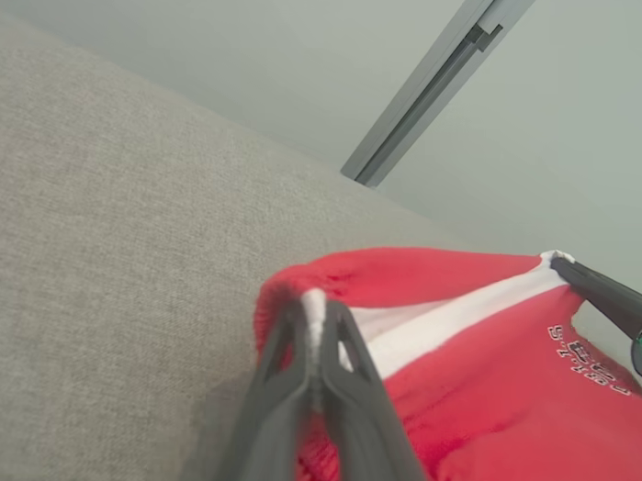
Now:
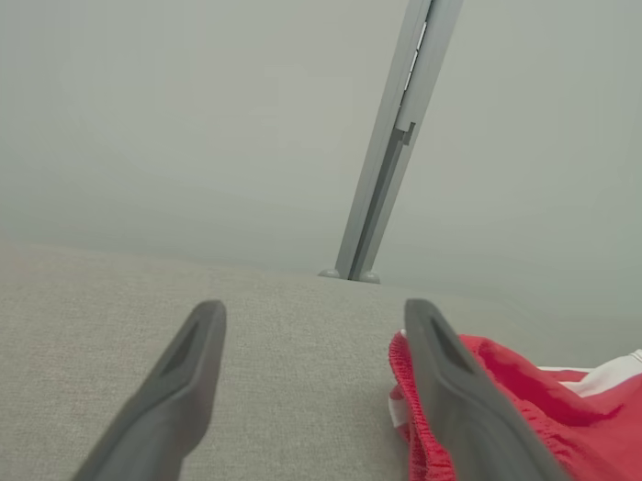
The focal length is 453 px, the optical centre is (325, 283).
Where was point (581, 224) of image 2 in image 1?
[598, 209]
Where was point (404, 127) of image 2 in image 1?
[488, 27]
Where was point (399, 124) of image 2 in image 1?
[484, 22]
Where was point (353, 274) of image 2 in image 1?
[354, 182]
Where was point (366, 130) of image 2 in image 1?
[443, 13]
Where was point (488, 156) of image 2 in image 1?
[553, 101]
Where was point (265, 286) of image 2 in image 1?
[307, 177]
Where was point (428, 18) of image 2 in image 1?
out of view
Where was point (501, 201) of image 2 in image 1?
[540, 157]
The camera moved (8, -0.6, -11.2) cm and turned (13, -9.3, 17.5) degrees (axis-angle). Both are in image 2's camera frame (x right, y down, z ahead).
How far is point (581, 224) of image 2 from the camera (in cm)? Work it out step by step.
Match in image 1: (598, 209)
Lens distortion: small
With the camera's turn undone = (598, 209) rotated by (-13, 9.3, -17.5) degrees = (674, 212)
Shift in x = 674 - 581 = 93 px
Pixels from centre = 674 - 325 = 349 px
Depth = (focal length * move right - pixels from centre * move ahead) / shift = (453 * 8 - 349 * (-11.2)) / 93 = (3624 - (-3908.8)) / 93 = 7532.8 / 93 = 81.0 cm
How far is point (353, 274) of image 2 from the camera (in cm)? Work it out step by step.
Match in image 1: (354, 182)
Lens distortion: small
With the camera's turn undone = (354, 182) rotated by (-13, 9.3, -17.5) degrees = (410, 269)
Shift in x = 410 - 353 = 57 px
Pixels from centre = 410 - 325 = 85 px
Depth = (focal length * move right - pixels from centre * move ahead) / shift = (453 * 8 - 85 * (-11.2)) / 57 = (3624 - (-952)) / 57 = 4576 / 57 = 80.3 cm
